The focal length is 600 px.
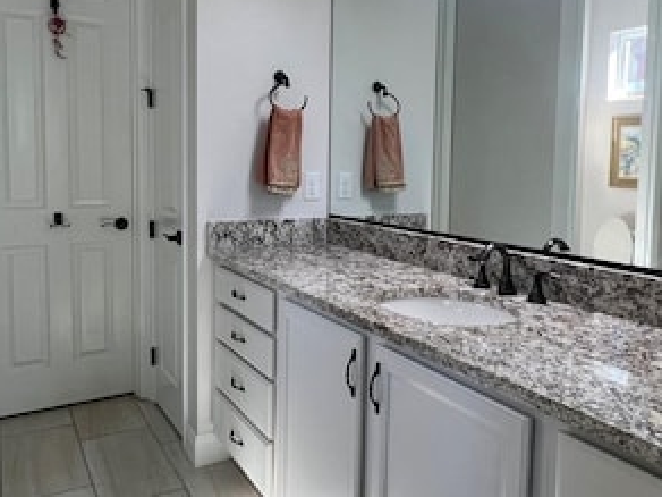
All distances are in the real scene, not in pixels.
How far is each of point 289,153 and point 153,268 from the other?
41.6 inches

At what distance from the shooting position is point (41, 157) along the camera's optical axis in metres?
2.76

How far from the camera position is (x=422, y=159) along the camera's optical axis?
84.6 inches

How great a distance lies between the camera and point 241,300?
212 cm

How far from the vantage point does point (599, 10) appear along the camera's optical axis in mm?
1510

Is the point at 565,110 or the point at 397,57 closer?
the point at 565,110

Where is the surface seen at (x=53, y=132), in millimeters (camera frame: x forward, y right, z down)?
(2765, -1259, -540)

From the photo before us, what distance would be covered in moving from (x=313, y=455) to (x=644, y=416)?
1030mm

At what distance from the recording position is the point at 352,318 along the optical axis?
145 cm

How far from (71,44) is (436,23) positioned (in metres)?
1.71

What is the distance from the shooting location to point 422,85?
2125 millimetres

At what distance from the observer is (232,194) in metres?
2.36

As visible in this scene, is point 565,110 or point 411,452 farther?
point 565,110

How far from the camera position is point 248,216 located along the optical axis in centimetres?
241

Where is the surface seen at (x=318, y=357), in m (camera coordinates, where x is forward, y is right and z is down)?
(1.64, -0.03, 0.29)

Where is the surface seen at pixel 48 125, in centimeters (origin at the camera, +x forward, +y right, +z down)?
(275, -127, -57)

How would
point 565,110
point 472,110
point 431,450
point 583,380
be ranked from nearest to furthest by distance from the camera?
point 583,380
point 431,450
point 565,110
point 472,110

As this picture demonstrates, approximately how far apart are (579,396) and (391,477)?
586 millimetres

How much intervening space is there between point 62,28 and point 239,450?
77.9 inches

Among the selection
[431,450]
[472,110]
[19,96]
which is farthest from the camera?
[19,96]

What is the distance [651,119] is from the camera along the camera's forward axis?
4.64 ft

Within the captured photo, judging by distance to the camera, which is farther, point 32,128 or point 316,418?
point 32,128

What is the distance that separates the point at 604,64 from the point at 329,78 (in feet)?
4.05
